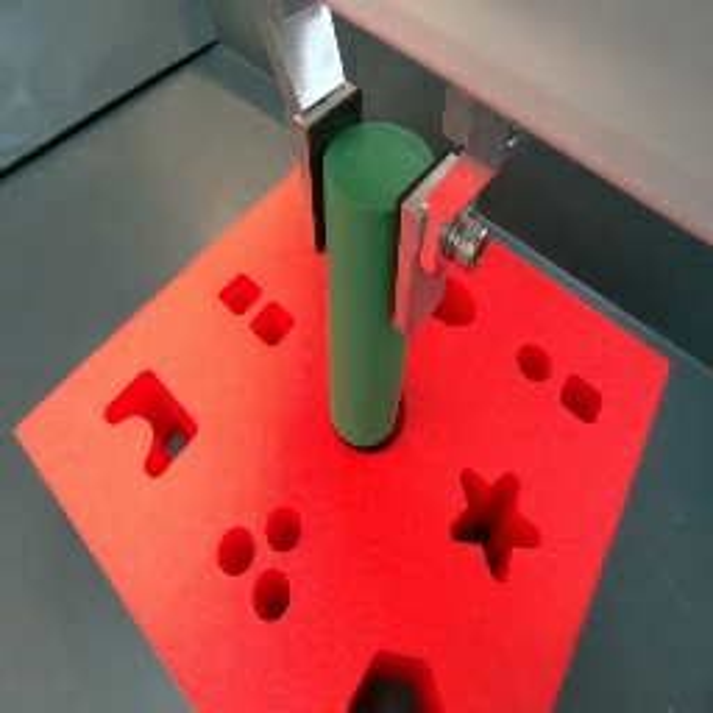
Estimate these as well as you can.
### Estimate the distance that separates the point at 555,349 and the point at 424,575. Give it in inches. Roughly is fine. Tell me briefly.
I'd say 5 in.

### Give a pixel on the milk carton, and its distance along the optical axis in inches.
There isn't a milk carton in this view.

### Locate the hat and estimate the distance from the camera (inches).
I can't see the hat here.

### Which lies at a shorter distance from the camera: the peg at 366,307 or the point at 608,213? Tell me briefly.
The peg at 366,307.

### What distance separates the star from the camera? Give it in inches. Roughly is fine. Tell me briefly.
The depth is 8 in.

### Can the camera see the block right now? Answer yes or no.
yes

